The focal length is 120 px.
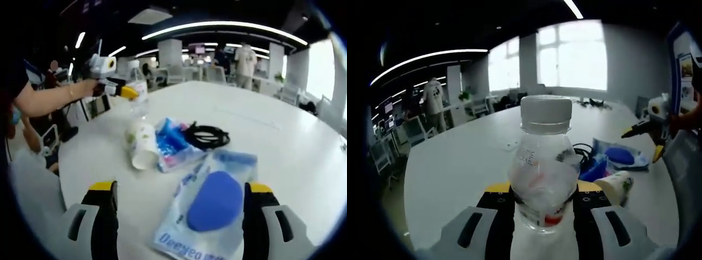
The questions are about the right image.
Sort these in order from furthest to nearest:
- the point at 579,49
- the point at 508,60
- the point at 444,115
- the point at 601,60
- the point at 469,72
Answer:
the point at 469,72, the point at 508,60, the point at 444,115, the point at 579,49, the point at 601,60

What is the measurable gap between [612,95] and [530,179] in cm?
248.4

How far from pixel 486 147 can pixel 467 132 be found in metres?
0.28

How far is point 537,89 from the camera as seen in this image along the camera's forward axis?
1.65 m

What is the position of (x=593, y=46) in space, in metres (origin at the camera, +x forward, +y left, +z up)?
(1.696, -1.105, 1.824)

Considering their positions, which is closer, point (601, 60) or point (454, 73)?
point (601, 60)

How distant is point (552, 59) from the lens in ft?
7.66

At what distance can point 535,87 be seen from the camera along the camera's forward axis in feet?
5.25

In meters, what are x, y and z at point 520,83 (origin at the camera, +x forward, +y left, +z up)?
(3.089, 0.586, 1.452)

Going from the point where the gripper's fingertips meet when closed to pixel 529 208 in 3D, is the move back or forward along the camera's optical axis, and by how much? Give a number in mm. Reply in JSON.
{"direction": "back", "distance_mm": 44}

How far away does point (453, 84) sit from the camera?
362.2 centimetres

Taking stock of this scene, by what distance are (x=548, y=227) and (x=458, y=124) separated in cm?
303.6

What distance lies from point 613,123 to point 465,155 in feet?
2.65

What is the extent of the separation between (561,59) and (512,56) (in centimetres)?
158.2

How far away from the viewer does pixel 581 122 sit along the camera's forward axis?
2.107 feet

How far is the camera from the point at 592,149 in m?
0.33

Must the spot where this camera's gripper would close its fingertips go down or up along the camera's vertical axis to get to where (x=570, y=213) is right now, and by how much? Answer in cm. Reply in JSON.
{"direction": "down", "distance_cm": 10.2}

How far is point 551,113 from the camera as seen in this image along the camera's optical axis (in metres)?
0.06

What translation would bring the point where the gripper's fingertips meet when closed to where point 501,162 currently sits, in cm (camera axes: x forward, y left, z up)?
(20.8, 11.8, -3.9)

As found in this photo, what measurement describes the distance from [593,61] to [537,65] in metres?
1.40

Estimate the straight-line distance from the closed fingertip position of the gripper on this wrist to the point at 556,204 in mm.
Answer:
53

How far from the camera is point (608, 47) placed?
60.02 inches

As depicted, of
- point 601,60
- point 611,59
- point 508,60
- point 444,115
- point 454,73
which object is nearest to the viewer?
point 611,59

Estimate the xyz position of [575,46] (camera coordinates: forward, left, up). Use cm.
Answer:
(191.3, -77.0, 190.7)

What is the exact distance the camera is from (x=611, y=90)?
1887 millimetres

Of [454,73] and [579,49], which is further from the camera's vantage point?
[454,73]

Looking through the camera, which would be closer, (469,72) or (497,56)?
(497,56)
